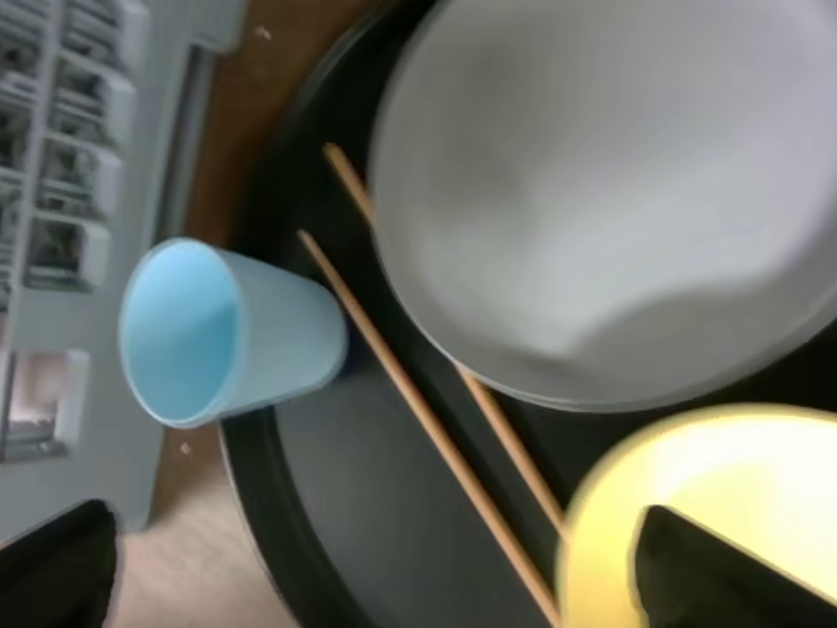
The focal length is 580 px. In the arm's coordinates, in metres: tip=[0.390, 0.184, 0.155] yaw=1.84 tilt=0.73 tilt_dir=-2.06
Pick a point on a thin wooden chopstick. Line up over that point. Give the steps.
Thin wooden chopstick: pixel (507, 436)
Going straight down, the gripper lands at: (592, 427)
Offset right in the picture ≈ -0.034 m
Offset up in the picture ≈ -0.005 m
Picture right, in the arm's axes = (cos(yaw), sin(yaw)) = (cos(1.84), sin(1.84)) = (-0.266, 0.964)
Picture up, in the arm's axes = (-sin(yaw), cos(yaw)) = (-0.964, -0.266)
Move = offset right × picture right + offset up × picture up = -0.034 × (-0.266, 0.964) + (-0.005) × (-0.964, -0.266) = (0.014, -0.031) m
New position = tip + move = (0.390, 0.184) + (0.014, -0.031) = (0.404, 0.153) m
Distance to move = √(0.014² + (-0.031)²) = 0.034 m
Lined up to begin with (within 0.02 m)? 0.034 ≥ 0.02, so no
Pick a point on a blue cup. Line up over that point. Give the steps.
Blue cup: pixel (261, 330)
Going straight down, the gripper lands at: (592, 427)
Offset right in the picture ≈ -0.109 m
Offset up in the picture ≈ 0.037 m
Picture right, in the arm's axes = (cos(yaw), sin(yaw)) = (cos(1.84), sin(1.84)) = (-0.266, 0.964)
Picture up, in the arm's axes = (-sin(yaw), cos(yaw)) = (-0.964, -0.266)
Move = offset right × picture right + offset up × picture up = -0.109 × (-0.266, 0.964) + 0.037 × (-0.964, -0.266) = (-0.007, -0.115) m
New position = tip + move = (0.390, 0.184) + (-0.007, -0.115) = (0.383, 0.069) m
Distance to move = √((-0.007)² + (-0.115)²) = 0.115 m
Lined up to begin with (within 0.02 m)? 0.115 ≥ 0.02, so no
